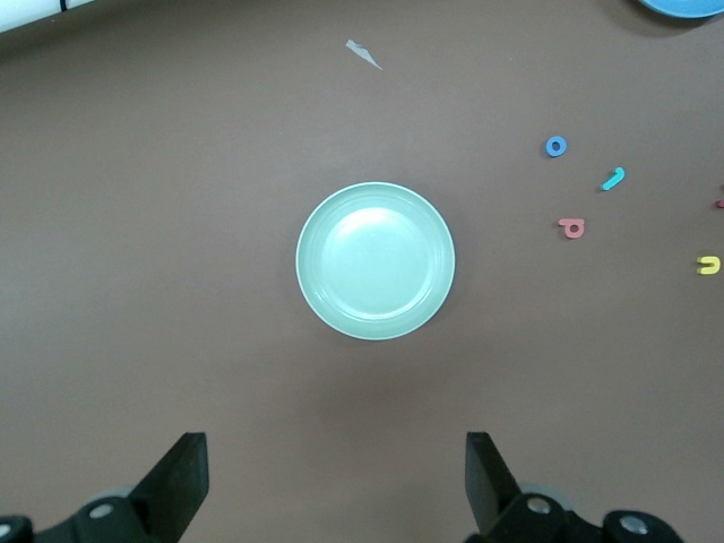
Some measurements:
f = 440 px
The green plate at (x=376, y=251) lies ahead of the gripper tips, along the gripper axis, by 40.5 cm.
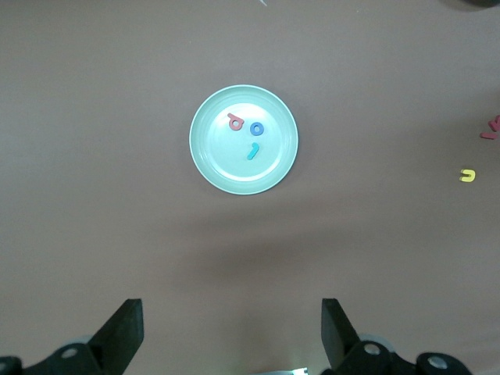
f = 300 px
The plate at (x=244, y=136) lies ahead of the gripper tips, along the gripper axis, by 41.5 cm.
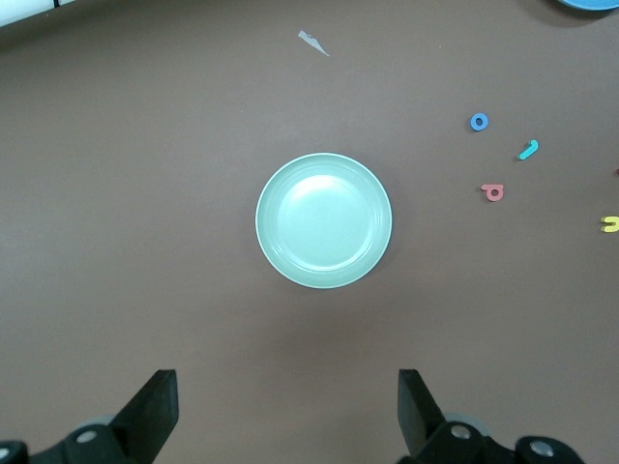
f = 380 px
The plate at (x=323, y=212) lies ahead of the gripper tips, along the gripper axis, by 40.4 cm.
